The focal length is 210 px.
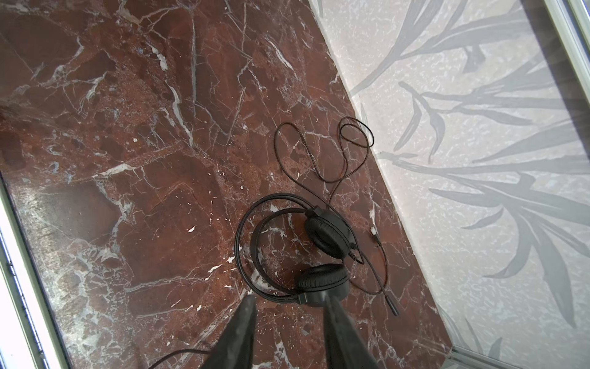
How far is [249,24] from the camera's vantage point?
51.0cm

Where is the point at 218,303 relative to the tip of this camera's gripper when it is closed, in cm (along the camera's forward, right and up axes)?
(25.6, -11.5, -13.4)

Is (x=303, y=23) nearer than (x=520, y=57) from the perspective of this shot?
No

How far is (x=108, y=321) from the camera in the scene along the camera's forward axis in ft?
0.929

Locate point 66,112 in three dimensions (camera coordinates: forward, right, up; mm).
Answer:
(310, -330, 104)

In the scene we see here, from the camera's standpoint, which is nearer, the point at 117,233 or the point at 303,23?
the point at 117,233

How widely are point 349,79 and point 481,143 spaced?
376 millimetres

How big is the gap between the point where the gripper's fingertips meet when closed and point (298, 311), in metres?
0.369

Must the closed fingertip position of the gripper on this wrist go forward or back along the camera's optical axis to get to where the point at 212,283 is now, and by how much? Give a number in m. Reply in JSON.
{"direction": "forward", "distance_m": 0.258}

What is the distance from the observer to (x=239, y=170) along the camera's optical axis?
418 mm

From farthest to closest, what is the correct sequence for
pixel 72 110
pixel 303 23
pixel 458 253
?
pixel 303 23 → pixel 458 253 → pixel 72 110

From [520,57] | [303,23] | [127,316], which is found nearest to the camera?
[127,316]

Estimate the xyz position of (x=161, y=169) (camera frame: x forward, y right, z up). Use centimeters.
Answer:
(35.3, -21.4, 2.6)

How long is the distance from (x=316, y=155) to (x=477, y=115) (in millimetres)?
355

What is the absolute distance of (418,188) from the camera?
1.943ft

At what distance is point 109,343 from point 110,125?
297 mm

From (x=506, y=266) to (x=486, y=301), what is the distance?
120 mm

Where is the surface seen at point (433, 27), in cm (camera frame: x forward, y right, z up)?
(46.0, 32.5, 33.0)

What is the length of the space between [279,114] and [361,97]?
1.004 feet

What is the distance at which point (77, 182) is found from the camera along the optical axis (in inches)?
11.78

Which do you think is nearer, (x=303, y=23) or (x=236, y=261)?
(x=236, y=261)

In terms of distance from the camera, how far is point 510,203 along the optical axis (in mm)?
450

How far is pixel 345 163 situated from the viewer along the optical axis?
0.564 metres

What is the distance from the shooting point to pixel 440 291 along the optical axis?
0.626m

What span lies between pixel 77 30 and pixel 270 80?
0.343 meters

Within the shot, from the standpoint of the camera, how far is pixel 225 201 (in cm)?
39.1

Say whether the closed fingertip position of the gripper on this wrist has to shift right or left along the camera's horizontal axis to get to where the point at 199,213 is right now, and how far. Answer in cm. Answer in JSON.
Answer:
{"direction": "left", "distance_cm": 15.4}
